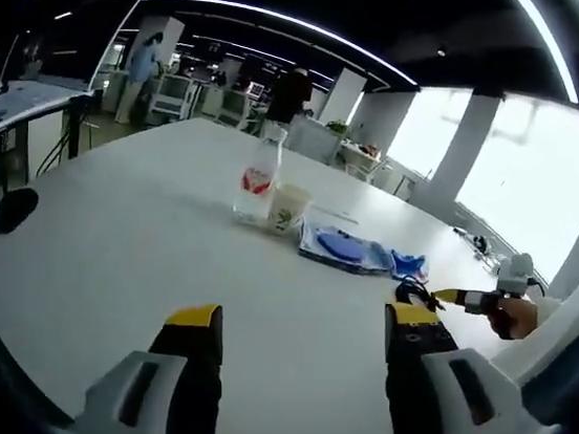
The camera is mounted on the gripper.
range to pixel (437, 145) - 291 cm
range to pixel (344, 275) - 38 cm
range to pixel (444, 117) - 283 cm
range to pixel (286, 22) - 344 cm
